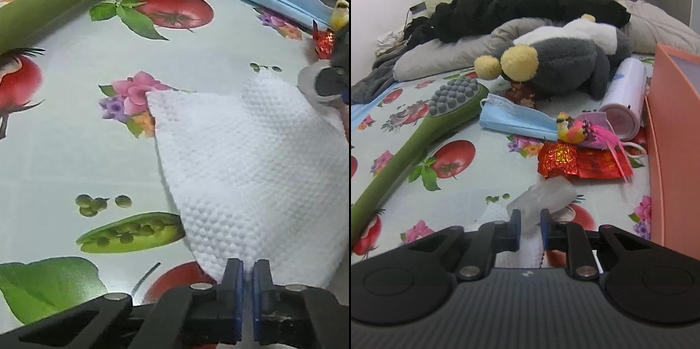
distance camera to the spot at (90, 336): 0.077 metres.
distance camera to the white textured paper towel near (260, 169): 0.196 metres.
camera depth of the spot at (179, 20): 0.300 metres.
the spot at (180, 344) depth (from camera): 0.077 metres.
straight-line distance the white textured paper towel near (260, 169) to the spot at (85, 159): 0.090 metres.
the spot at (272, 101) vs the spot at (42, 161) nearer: The spot at (42, 161).
